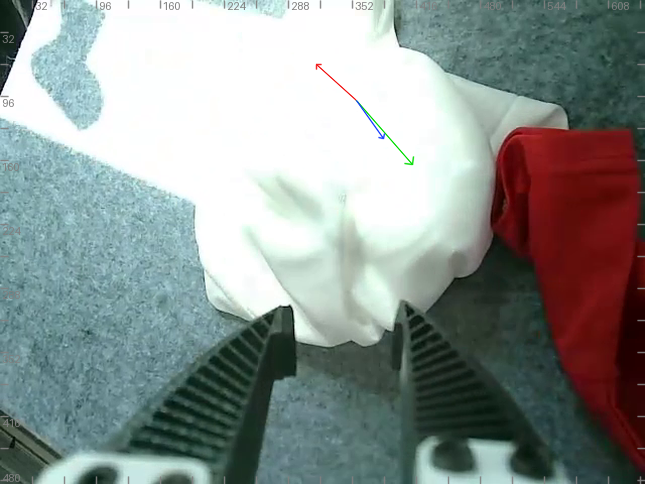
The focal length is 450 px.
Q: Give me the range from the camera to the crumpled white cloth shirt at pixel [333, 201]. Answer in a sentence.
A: In camera coordinates, the crumpled white cloth shirt at pixel [333, 201] has a depth of 18.5 cm.
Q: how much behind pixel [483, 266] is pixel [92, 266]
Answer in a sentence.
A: Relative to the camera, pixel [92, 266] is deeper than pixel [483, 266] by 7.5 cm.
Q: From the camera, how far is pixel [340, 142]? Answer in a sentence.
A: In this image, the depth of pixel [340, 142] is roughly 20.1 cm.
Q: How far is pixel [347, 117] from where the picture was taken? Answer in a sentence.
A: The camera sees pixel [347, 117] at a depth of 20.7 cm.
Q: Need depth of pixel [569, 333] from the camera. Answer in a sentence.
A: Along the camera's viewing axis, pixel [569, 333] is 19.5 cm out.
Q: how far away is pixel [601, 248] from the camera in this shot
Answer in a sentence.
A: Relative to the camera, pixel [601, 248] sits at a depth of 18.7 cm.
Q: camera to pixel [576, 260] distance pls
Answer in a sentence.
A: Pixel [576, 260] appears at a camera distance of 19.1 cm.
